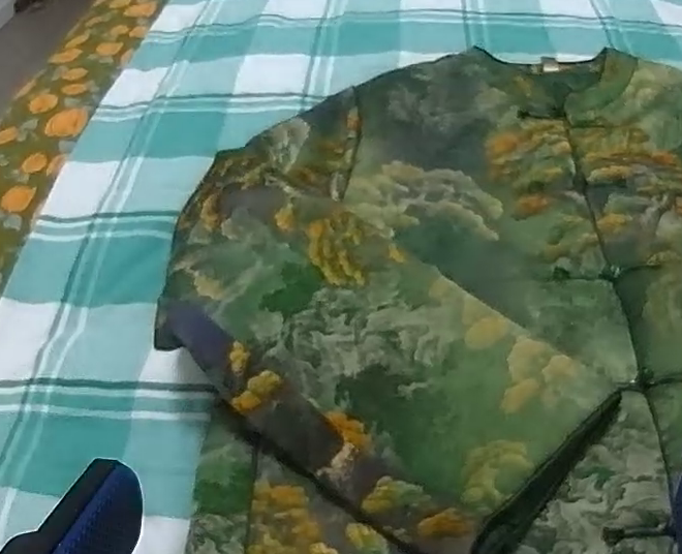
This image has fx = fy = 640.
Tell me how far into the scene the spot at 560,42 sits, measured from the camera. Give it in millimetres. About 677 mm.
Going by depth from the camera, is the spot at 538,319 the nearer one relative to the spot at 467,72? Yes.
How far back from the lens is the spot at 343,228? Give it in millimetres. About 446 mm.
what is distance of the spot at 322,52 to the camera
Give it in millimetres. About 697 mm.
How far is the spot at 339,161 from me, looking through this camera? Give it in millimetres. About 529 mm.
Could you check if the spot at 271,92 is closer to the camera than 1600 mm? Yes.
What's the straight distance from the spot at 343,228 over to the spot at 322,52? Give it in millimetres. About 336 mm.
